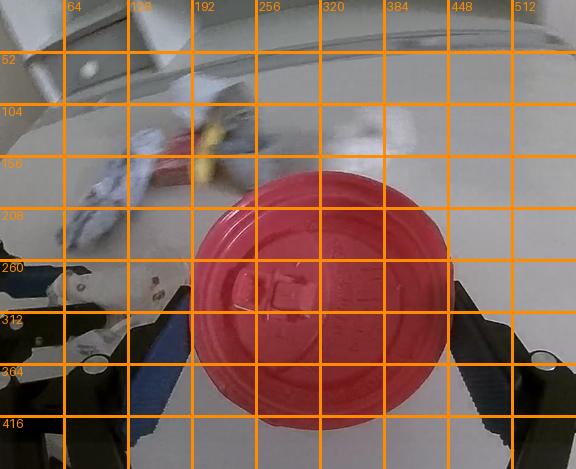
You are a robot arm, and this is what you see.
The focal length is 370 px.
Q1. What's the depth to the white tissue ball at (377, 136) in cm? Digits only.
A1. 22.6

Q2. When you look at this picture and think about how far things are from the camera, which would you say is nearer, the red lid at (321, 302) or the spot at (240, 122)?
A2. red lid at (321, 302)

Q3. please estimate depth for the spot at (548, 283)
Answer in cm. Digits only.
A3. 14.9

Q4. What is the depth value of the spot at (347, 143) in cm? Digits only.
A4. 21.5

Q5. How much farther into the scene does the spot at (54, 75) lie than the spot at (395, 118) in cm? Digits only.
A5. 29.6

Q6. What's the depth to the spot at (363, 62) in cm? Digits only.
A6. 32.3

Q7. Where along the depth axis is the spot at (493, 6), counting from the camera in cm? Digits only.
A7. 33.8

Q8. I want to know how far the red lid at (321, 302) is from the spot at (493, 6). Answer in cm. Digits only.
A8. 44.3

